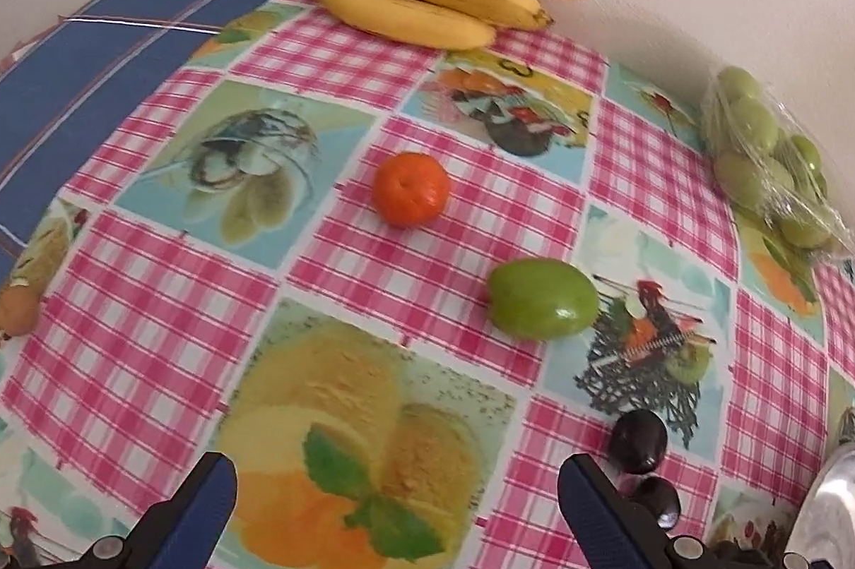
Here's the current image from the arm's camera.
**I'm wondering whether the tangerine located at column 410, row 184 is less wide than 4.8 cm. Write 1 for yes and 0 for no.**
1

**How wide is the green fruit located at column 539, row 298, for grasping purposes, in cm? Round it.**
3

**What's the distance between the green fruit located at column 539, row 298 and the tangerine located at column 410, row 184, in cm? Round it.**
8

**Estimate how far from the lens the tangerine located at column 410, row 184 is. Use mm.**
186

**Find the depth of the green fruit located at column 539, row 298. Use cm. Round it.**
17

